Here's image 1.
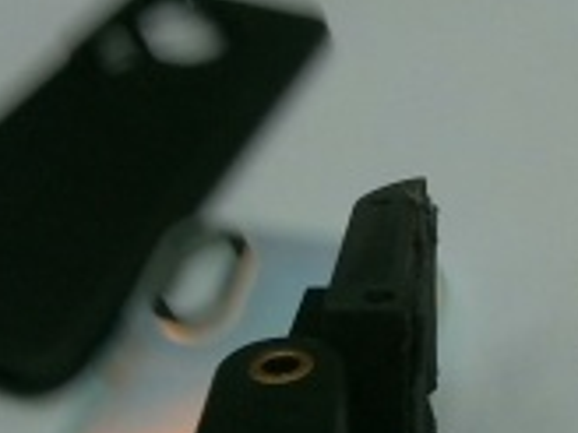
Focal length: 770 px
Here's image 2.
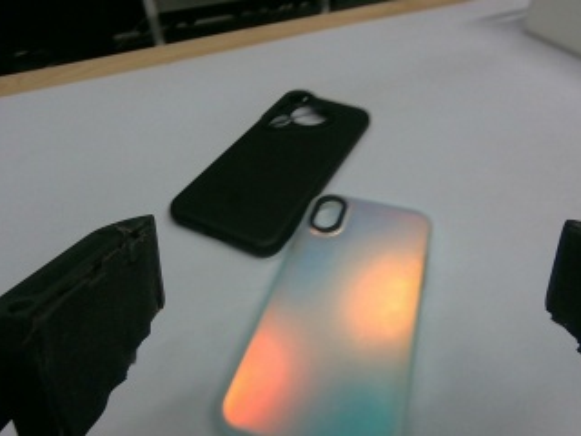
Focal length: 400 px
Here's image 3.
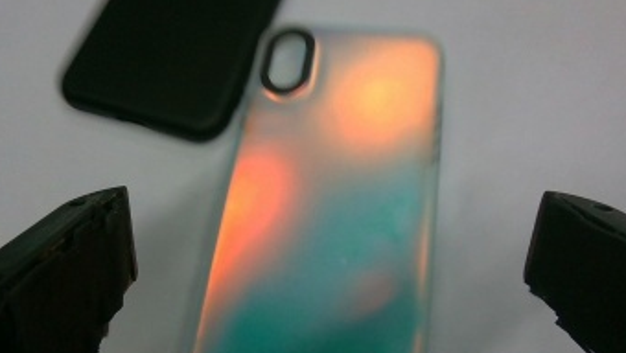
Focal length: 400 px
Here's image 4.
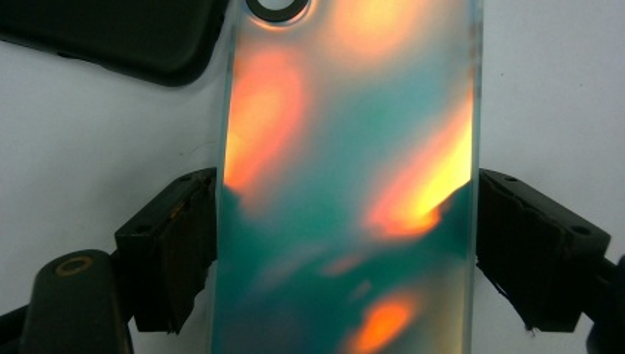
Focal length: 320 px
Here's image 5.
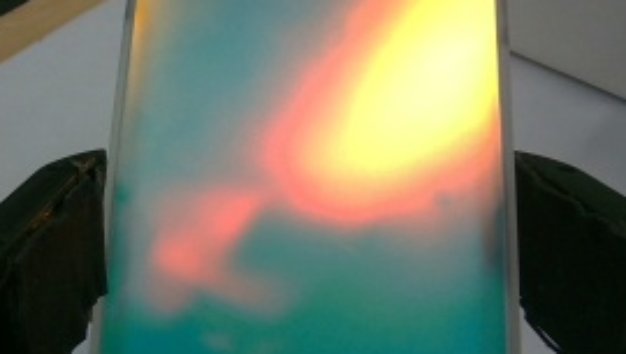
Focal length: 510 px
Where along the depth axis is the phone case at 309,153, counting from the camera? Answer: 8.3 centimetres.
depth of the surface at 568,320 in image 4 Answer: 6.1 centimetres.
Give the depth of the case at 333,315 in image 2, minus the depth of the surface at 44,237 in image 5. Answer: 13.3 centimetres.
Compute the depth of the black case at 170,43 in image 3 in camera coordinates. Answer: 16.8 centimetres.
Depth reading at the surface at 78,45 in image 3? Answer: 18.1 centimetres.
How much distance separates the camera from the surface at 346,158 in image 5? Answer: 8.3 centimetres.
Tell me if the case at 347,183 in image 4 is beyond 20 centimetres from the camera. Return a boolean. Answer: False
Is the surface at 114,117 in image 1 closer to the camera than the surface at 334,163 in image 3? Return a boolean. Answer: False
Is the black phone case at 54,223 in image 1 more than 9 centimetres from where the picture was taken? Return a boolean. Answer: True
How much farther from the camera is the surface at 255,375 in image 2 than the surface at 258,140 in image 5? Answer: 9.6 centimetres.
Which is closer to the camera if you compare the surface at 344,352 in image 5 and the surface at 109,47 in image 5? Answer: The surface at 344,352 in image 5.
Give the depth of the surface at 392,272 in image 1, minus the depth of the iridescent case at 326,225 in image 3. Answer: -6.2 centimetres.
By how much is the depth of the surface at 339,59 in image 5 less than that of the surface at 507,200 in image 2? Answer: 16.7 centimetres.
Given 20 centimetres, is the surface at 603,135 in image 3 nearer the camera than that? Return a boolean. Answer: True
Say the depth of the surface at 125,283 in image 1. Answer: 19.3 centimetres.
